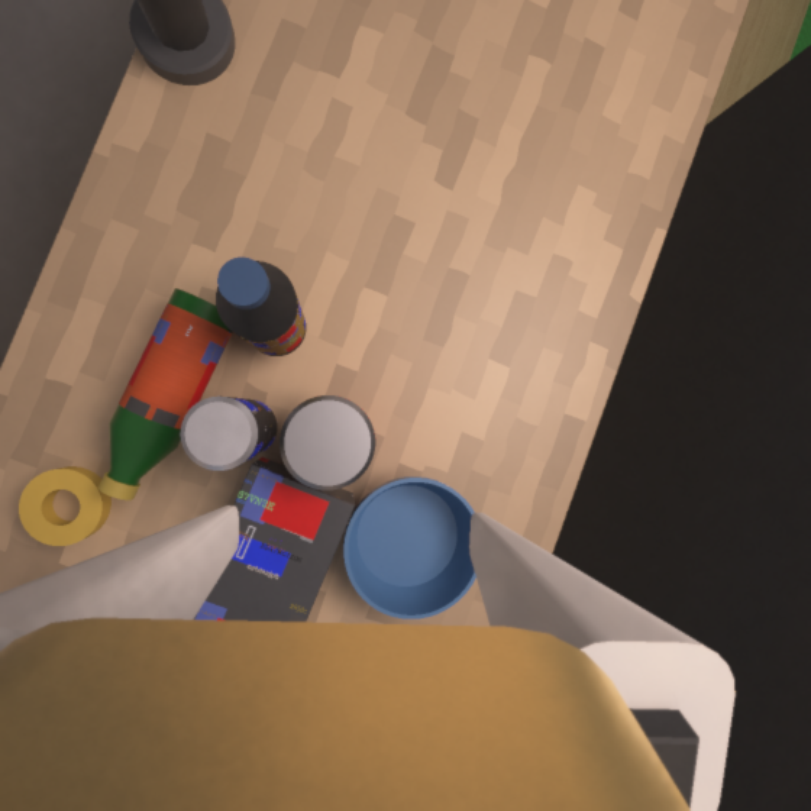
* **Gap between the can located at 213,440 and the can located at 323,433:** 13 millimetres
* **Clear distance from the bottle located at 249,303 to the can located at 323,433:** 51 millimetres
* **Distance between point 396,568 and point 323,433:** 184 millimetres
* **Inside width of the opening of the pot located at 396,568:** 119 millimetres
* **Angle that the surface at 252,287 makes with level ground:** 0 degrees
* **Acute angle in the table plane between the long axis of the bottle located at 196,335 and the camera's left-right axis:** 66 degrees
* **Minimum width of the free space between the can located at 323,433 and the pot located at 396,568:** 25 millimetres
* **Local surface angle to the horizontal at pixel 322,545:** 0 degrees
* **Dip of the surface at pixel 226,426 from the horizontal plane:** 0 degrees
